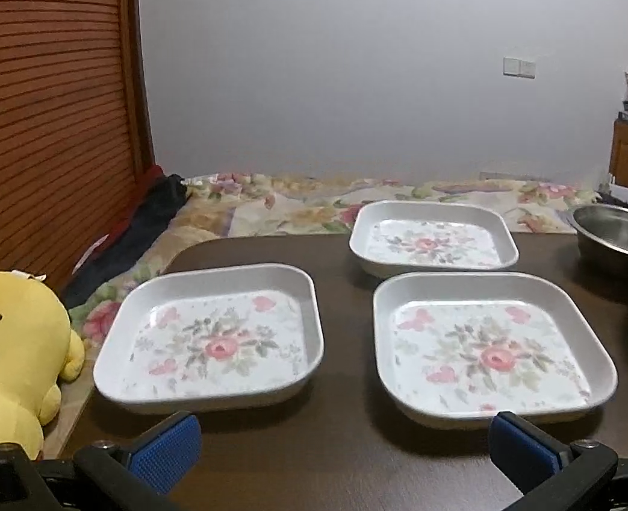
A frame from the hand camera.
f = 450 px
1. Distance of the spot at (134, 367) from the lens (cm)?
29.7 centimetres
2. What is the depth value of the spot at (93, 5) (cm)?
94.2 centimetres
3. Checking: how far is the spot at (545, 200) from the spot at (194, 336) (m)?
1.342 metres
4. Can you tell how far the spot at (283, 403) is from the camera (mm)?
260 millimetres
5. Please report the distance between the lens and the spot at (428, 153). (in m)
2.182 metres
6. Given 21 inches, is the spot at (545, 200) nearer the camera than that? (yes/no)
no
